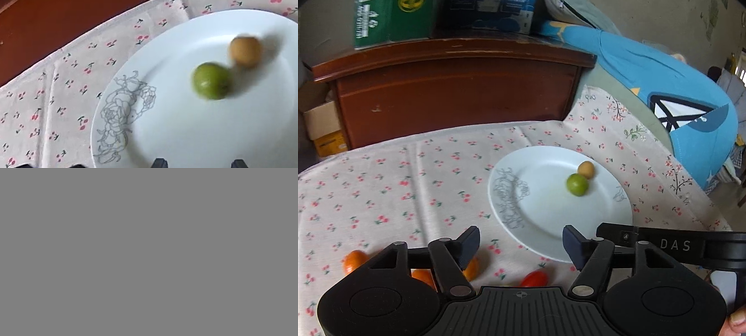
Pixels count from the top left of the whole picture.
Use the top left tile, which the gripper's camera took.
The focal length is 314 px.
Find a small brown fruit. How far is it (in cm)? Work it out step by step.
Position in the image: (245, 50)
Endpoints: (228, 52), (263, 52)
Apparent size = 263 - 228 = 35 px
Real size ≈ 2.9 cm
Distance from the camera = focal length × real size / apparent size = 314 × 2.9 / 35 = 26.0 cm
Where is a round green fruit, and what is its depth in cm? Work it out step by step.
Position in the image: (211, 81)
Endpoints: (191, 81), (232, 81)
Apparent size = 232 - 191 = 41 px
Real size ≈ 3.3 cm
Distance from the camera = focal length × real size / apparent size = 314 × 3.3 / 41 = 25.3 cm
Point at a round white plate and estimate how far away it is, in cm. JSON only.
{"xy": [158, 147], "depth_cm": 24.2}
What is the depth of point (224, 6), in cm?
33.3
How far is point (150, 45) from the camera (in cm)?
31.5
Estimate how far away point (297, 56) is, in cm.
23.8
